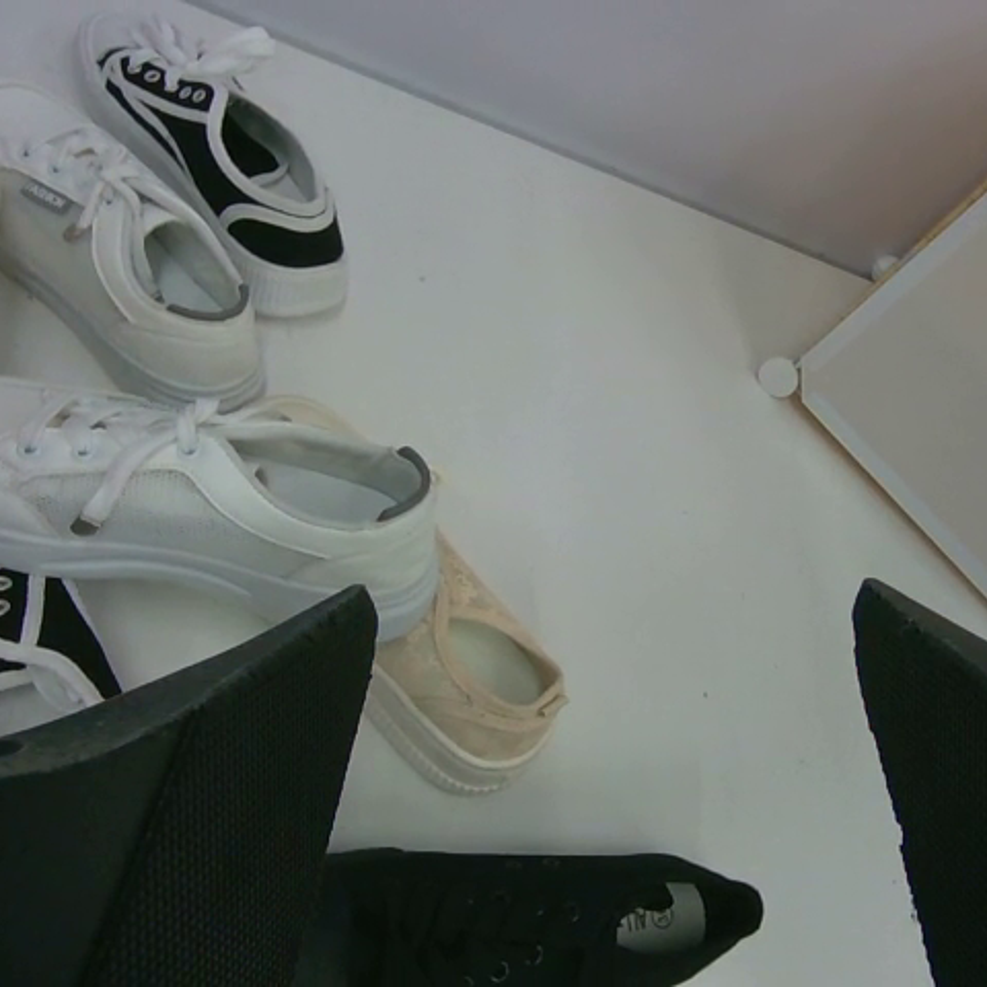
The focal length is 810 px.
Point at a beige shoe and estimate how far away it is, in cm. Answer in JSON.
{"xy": [465, 698], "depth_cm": 38.8}
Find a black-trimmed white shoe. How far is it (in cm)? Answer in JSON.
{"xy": [163, 91], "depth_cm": 47.7}
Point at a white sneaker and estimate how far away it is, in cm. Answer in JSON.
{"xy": [72, 216], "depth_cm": 41.8}
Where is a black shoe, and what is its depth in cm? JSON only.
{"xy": [406, 920], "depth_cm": 35.0}
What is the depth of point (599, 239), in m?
0.710
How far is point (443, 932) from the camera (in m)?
0.352
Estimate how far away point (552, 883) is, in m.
0.385
